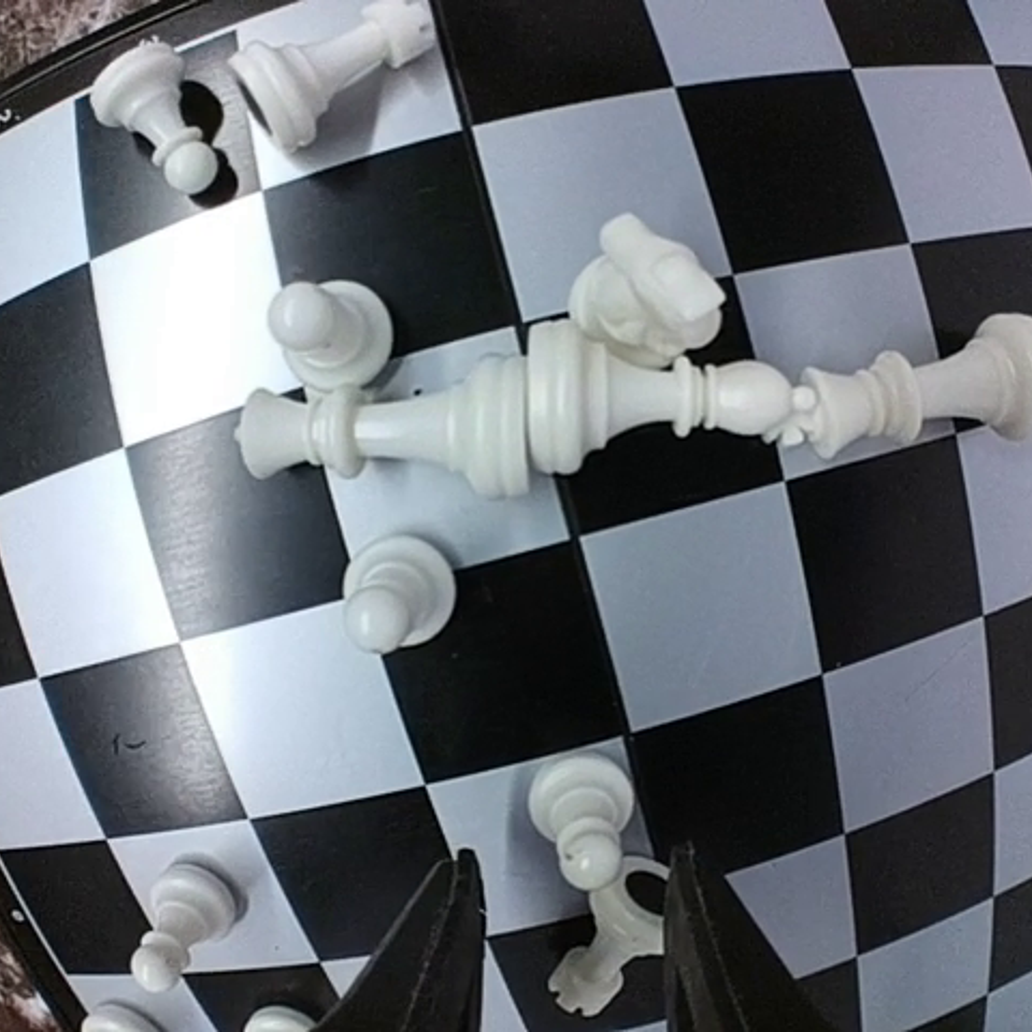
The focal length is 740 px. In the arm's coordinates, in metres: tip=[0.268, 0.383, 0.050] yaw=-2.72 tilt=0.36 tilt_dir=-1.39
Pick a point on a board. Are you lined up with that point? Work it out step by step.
Board: pixel (914, 682)
Going straight down, the gripper lands at: (566, 847)
Gap right in the image: about 0.059 m
Gap up in the image: about 0.023 m
Image right, in the arm's axes = (cos(yaw), sin(yaw)) = (cos(-2.72), sin(-2.72)) = (-0.912, -0.409)
Image up, in the arm's axes = (-sin(yaw), cos(yaw)) = (0.409, -0.912)
Move = gap right * image right + gap up * image up = 0.059 * (-0.912, -0.409) + 0.023 * (0.409, -0.912) = (-0.044, -0.045) m
Goal = tip + move = (0.268, 0.383) + (-0.044, -0.045) = (0.224, 0.338) m
Length of the move = sqrt((-0.044)^2 + (-0.045)^2) = 0.063 m
Lined up (within 0.02 m)? 0.063 >= 0.02, so no
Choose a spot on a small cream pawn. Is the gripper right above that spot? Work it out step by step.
Small cream pawn: pixel (336, 332)
Going straight down, the gripper lands at: (566, 847)
Gap right in the image: about -0.028 m
Gap up in the image: about 0.075 m
Image right, in the arm's axes = (cos(yaw), sin(yaw)) = (cos(-2.72), sin(-2.72)) = (-0.912, -0.409)
Image up, in the arm's axes = (-sin(yaw), cos(yaw)) = (0.409, -0.912)
Move = gap right * image right + gap up * image up = -0.028 * (-0.912, -0.409) + 0.075 * (0.409, -0.912) = (0.056, -0.057) m
Goal = tip + move = (0.268, 0.383) + (0.056, -0.057) = (0.324, 0.326) m
Length of the move = sqrt(0.056^2 + (-0.057)^2) = 0.080 m
Lined up (within 0.02 m)? 0.080 >= 0.02, so no
